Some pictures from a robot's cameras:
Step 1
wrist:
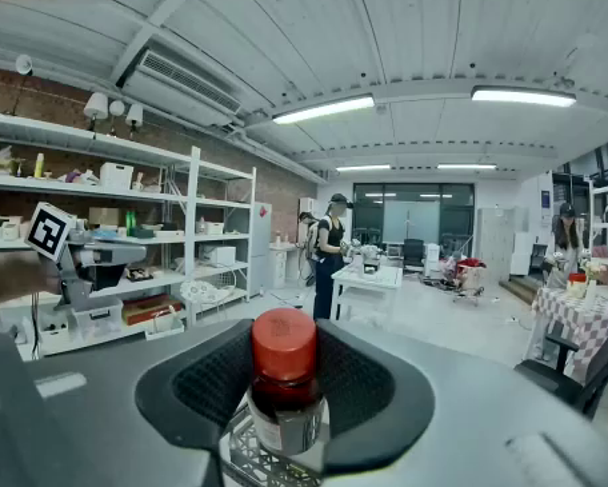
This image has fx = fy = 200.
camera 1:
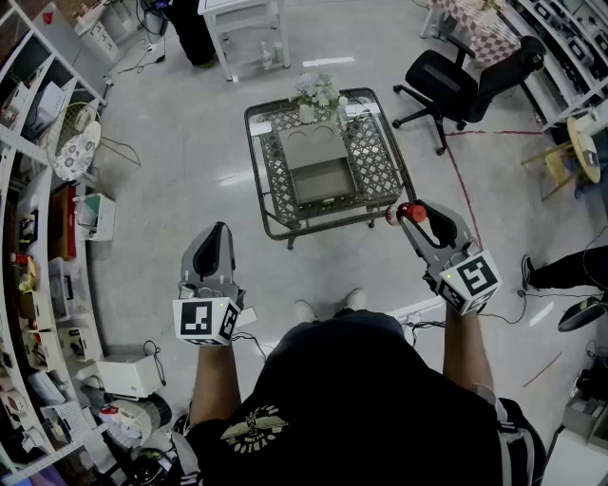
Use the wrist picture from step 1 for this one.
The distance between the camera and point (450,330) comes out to 2.24m.
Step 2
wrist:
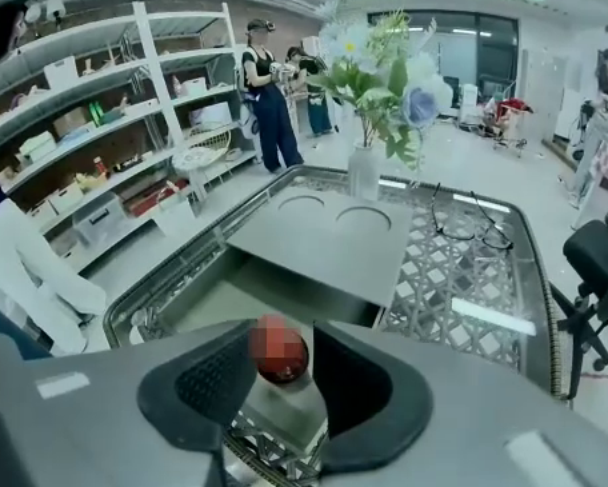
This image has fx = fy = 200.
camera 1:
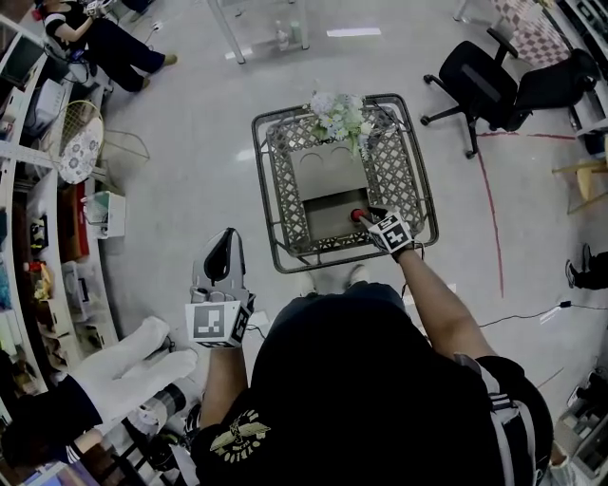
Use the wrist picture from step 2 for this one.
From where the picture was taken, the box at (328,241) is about 0.27m away.
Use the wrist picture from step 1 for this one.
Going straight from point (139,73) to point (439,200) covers 6.02m.
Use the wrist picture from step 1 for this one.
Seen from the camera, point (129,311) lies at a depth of 1.56m.
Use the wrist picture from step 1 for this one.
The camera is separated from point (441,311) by 2.80m.
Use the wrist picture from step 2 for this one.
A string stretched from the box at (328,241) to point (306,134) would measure 3.75m.
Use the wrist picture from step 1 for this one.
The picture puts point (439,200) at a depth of 4.53m.
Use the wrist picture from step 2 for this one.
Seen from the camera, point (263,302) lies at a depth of 0.28m.
